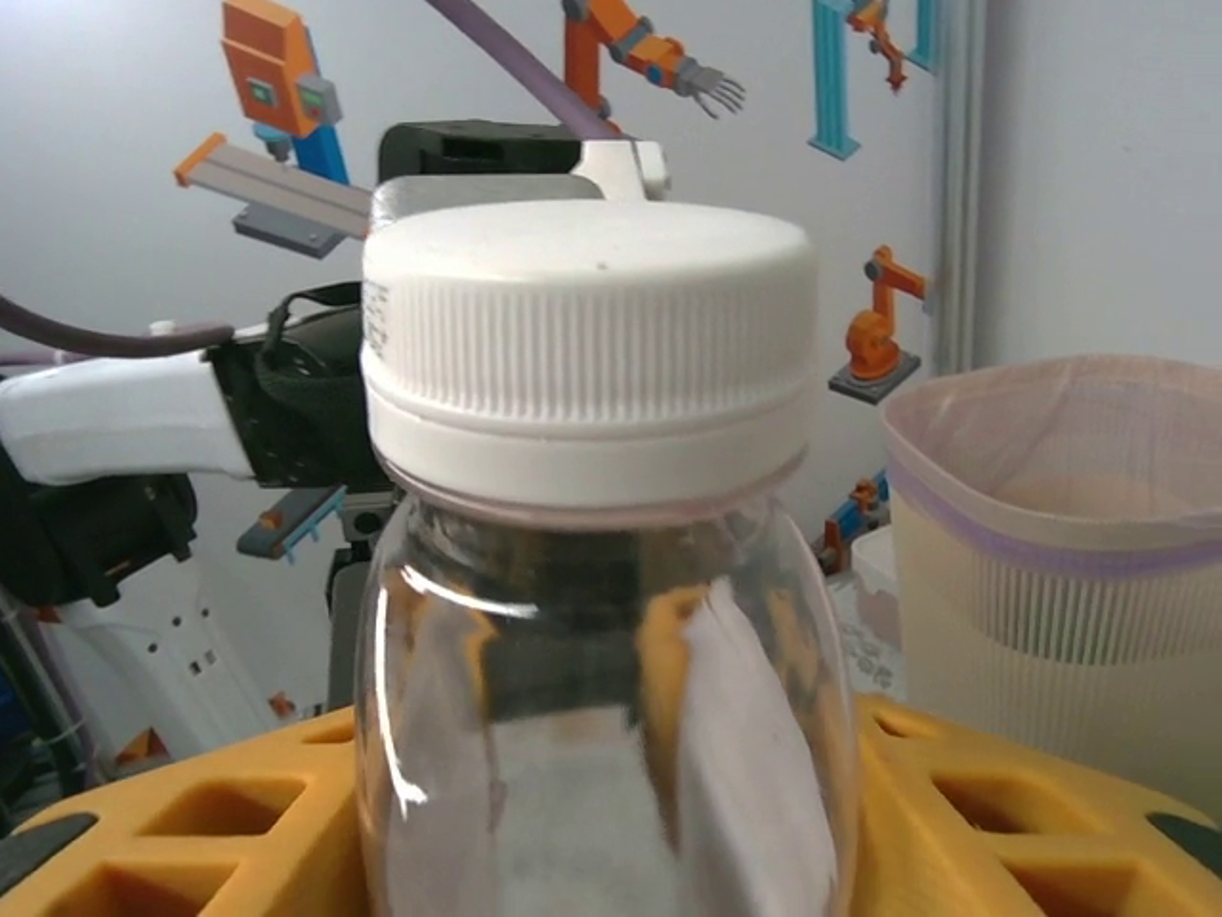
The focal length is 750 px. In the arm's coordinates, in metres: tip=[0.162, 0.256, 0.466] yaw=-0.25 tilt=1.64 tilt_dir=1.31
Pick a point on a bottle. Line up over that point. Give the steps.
Bottle: at (592, 363)
Spot straight below the gripper: (617, 731)
Offset right in the image ≈ 0.004 m
Offset up in the image ≈ -0.012 m (measured parallel to the ground, though from here the point appears above the landing spot)
Image right, in the arm's axes = (cos(yaw), sin(yaw)) = (cos(-0.25), sin(-0.25)) = (0.969, -0.247)
Image up, in the arm's axes = (-sin(yaw), cos(yaw)) = (0.247, 0.969)
Move = offset right × image right + offset up × image up = 0.004 × (0.969, -0.247) + (-0.012) × (0.247, 0.969) = (0.001, -0.013) m
New position = tip + move = (0.162, 0.256) + (0.001, -0.013) = (0.163, 0.243) m
Length of the move = √(0.001² + (-0.013)²) = 0.013 m
Lined up already (within 0.02 m)? 0.013 < 0.02, so yes
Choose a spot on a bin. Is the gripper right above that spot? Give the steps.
Bin: at (1070, 574)
Spot straight below the gripper: (617, 731)
Offset right in the image ≈ 0.231 m
Offset up in the image ≈ 0.283 m
Image right, in the arm's axes = (cos(yaw), sin(yaw)) = (cos(-0.25), sin(-0.25)) = (0.969, -0.247)
Image up, in the arm's axes = (-sin(yaw), cos(yaw)) = (0.247, 0.969)
Move = offset right × image right + offset up × image up = 0.231 × (0.969, -0.247) + 0.283 × (0.247, 0.969) = (0.294, 0.217) m
New position = tip + move = (0.162, 0.256) + (0.294, 0.217) = (0.456, 0.473) m
Length of the move = √(0.294² + 0.217²) = 0.365 m
Lined up (within 0.02 m)? 0.365 ≥ 0.02, so no
